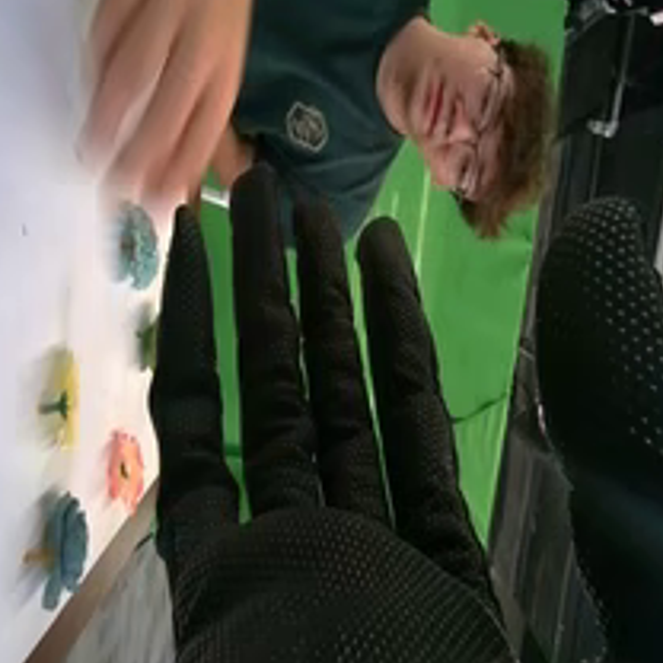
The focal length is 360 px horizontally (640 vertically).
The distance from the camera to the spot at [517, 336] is 1522 mm.
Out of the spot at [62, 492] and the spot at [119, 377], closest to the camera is the spot at [62, 492].
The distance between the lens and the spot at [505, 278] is 1511 mm.
